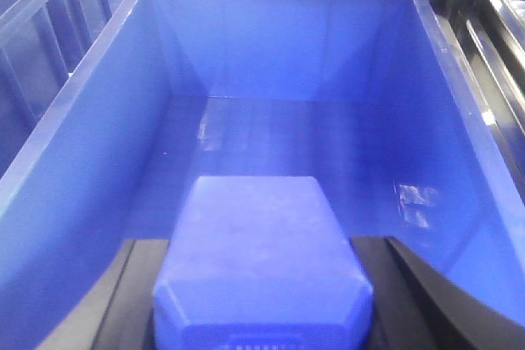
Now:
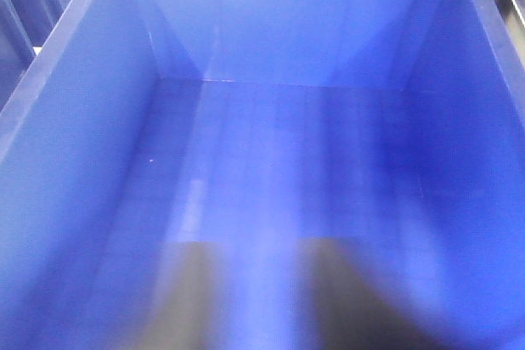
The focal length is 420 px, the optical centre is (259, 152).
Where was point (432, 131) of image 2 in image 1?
[399, 129]
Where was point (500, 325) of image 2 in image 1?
[447, 259]
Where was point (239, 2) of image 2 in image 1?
[239, 30]
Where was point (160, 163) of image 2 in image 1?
[172, 159]
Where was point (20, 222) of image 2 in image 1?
[71, 175]
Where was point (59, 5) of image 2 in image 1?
[88, 37]
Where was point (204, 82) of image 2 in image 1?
[210, 98]
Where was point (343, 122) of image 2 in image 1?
[327, 128]
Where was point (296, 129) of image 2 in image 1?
[288, 133]
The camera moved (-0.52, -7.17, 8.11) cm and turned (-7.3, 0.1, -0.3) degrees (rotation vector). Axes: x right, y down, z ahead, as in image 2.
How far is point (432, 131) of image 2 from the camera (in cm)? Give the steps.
Match in image 1: (399, 129)
Lens distortion: small
With the camera's turn undone = (399, 129) rotated by (7.3, -0.1, 0.3) degrees = (401, 75)
Disparity in y = 75 - 131 = -56 px
Pixels from centre = 75 - 152 = -77 px
Depth = (focal length × move down - pixels from centre × move ahead) / disparity = (420 × (-7.17) - (-77) × 8.11) / (-56) = (-3011.4 - (-624.47)) / (-56) = -2386.93 / (-56) = 42.6 cm
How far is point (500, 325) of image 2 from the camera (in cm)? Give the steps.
Match in image 1: (447, 259)
Lens distortion: small
With the camera's turn undone = (447, 259) rotated by (7.3, -0.1, 0.3) degrees = (441, 204)
Disparity in y = 204 - 325 = -121 px
Pixels from centre = 204 - 152 = 52 px
Depth = (focal length × move down - pixels from centre × move ahead) / disparity = (420 × (-7.17) - 52 × 8.11) / (-121) = (-3011.4 - 421.72) / (-121) = -3433.12 / (-121) = 28.4 cm
